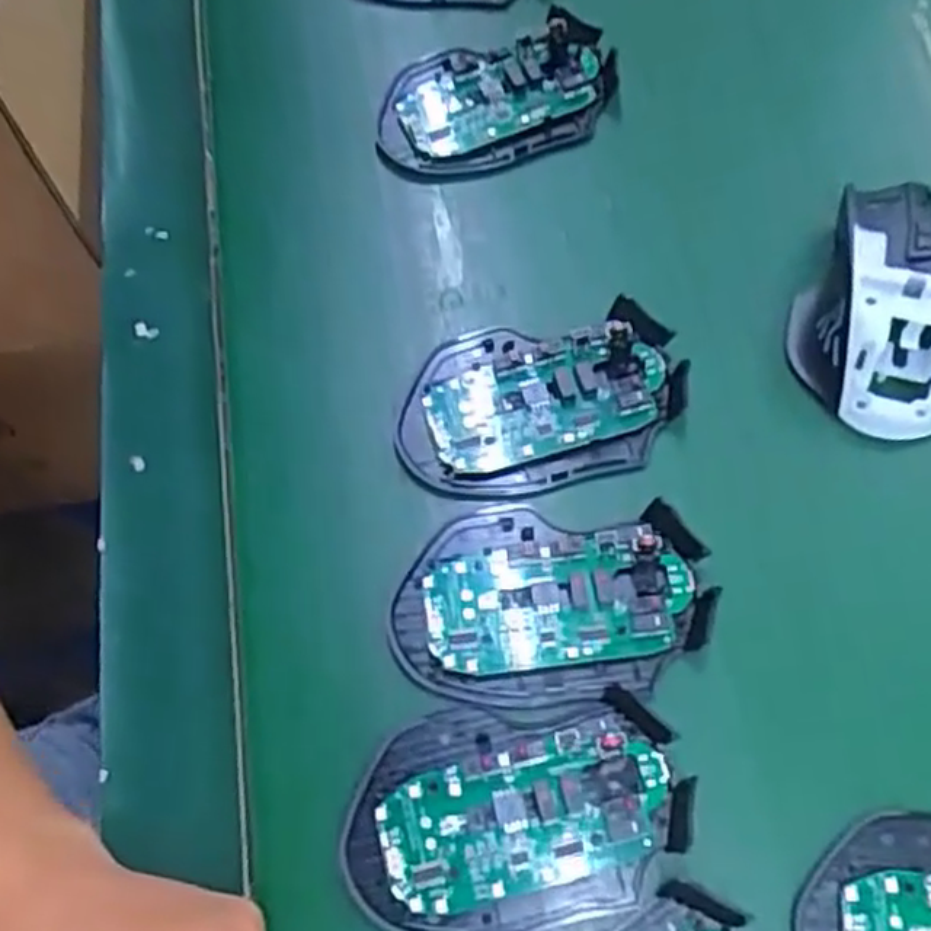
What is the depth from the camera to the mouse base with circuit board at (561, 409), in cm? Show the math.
Edge pixels: (395, 441), (690, 366)
True size parallel to the image plane ≈ 12.2 cm
Apparent size = sqrt((690 - 395)^2 + (441 - 366)^2) = 304 px
Focal length ≈ 960 px
Distance from the camera = focal length * true size / apparent size = 960 * 12.2 / 304 = 38.5 cm
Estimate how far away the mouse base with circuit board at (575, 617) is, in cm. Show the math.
Edge pixels: (390, 611), (719, 599)
True size parallel to the image plane ≈ 12.2 cm
Apparent size = sqrt((719 - 390)^2 + (611 - 599)^2) = 329 px
Distance from the camera = focal length * true size / apparent size = 960 * 12.2 / 329 = 35.6 cm
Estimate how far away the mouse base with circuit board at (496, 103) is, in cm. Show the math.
Edge pixels: (376, 148), (616, 52)
True size parallel to the image plane ≈ 12.1 cm
Apparent size = sqrt((616 - 376)^2 + (148 - 52)^2) = 258 px
Distance from the camera = focal length * true size / apparent size = 960 * 12.1 / 258 = 45.0 cm
